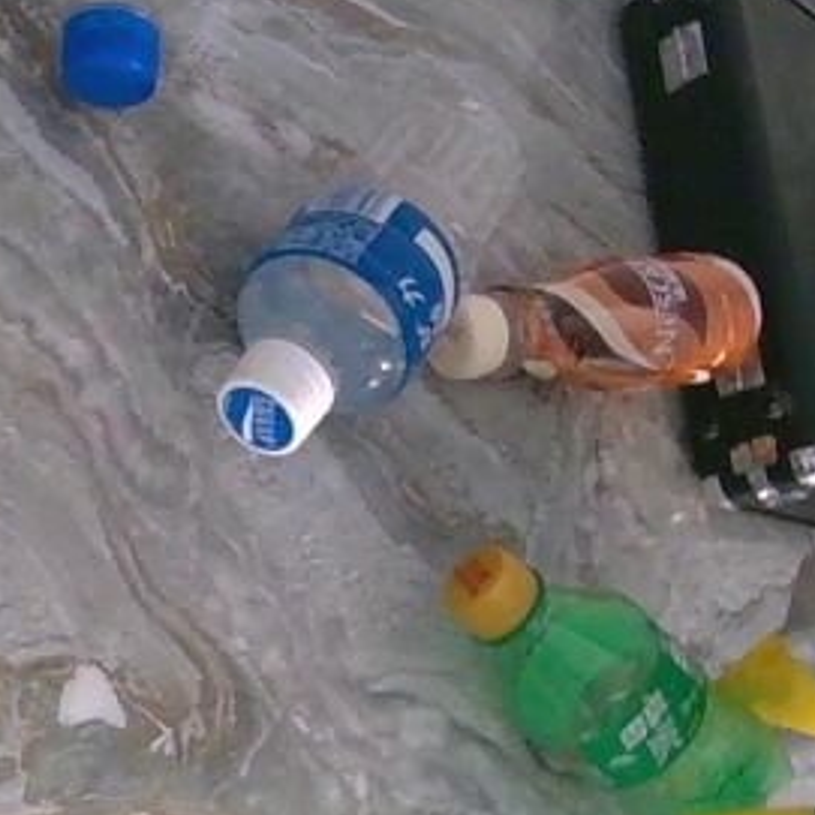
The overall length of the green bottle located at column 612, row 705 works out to 5.3 inches.
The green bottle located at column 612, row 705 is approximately 2.5 inches in width.
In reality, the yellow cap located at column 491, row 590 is 1.2 inches wide.
